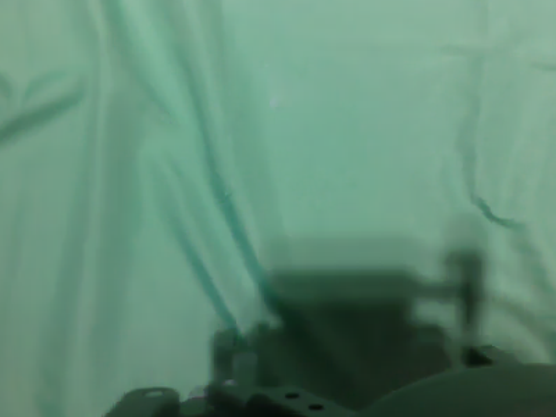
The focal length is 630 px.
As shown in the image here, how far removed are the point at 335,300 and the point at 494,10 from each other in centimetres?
21.6

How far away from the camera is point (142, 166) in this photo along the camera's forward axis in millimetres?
419

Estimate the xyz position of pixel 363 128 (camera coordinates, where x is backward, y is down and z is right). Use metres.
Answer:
(-0.419, -0.053, 0.056)

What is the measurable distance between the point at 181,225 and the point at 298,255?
82 mm

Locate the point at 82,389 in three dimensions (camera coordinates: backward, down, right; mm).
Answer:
(-432, 126, -136)

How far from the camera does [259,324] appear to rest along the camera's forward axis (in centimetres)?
42.9

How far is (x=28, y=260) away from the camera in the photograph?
42.4cm

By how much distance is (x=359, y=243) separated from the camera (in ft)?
1.40

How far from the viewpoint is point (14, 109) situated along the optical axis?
1.361 ft

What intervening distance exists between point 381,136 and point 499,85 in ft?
0.27

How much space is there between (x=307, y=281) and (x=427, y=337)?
0.09m

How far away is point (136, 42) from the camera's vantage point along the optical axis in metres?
0.41

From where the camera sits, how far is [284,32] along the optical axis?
414 mm

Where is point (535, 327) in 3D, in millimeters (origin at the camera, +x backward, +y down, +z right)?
(-431, 80, 174)

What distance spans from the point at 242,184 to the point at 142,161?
0.225ft

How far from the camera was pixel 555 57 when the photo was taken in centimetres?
41.7

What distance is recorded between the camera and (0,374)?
43.1cm

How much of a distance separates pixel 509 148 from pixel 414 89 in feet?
0.24
